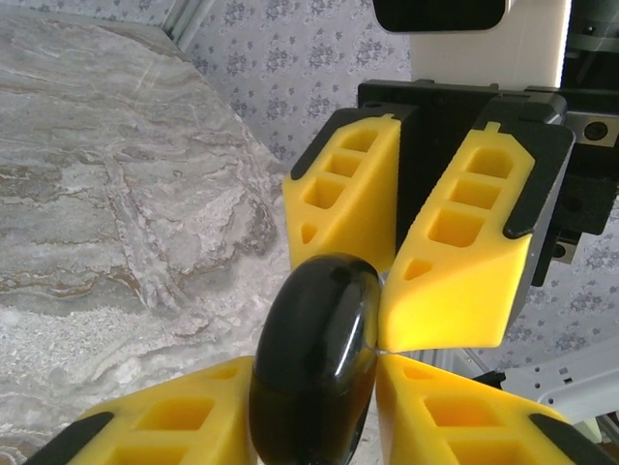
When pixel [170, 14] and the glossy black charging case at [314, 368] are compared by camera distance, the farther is pixel [170, 14].
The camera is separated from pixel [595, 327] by 26.2 in.
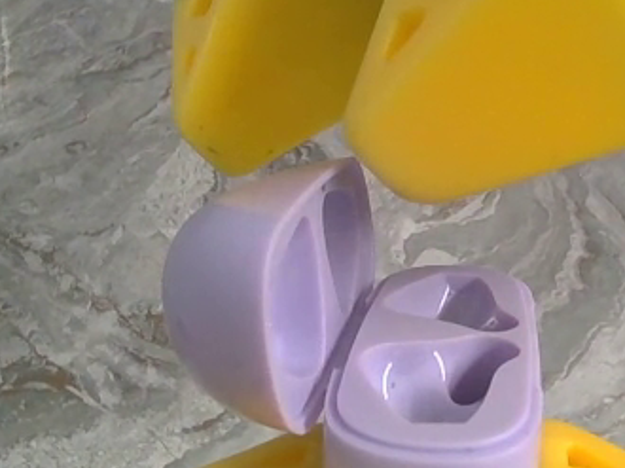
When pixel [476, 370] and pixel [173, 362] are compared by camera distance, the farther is pixel [173, 362].
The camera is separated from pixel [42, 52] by 22.3 in.
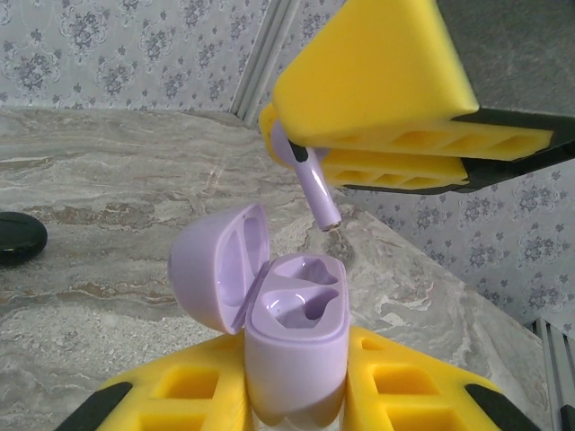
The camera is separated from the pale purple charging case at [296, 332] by 2.5 in.
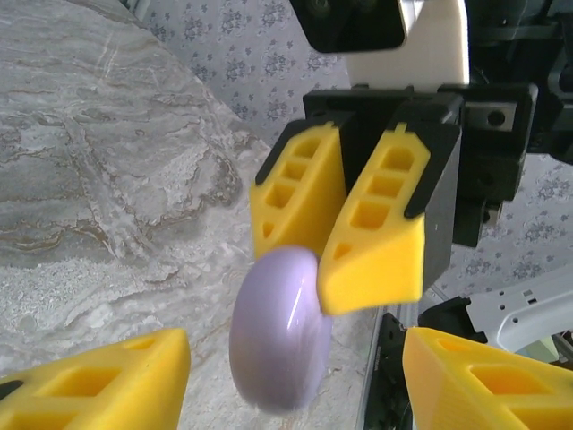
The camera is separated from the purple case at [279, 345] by 3.6 in.
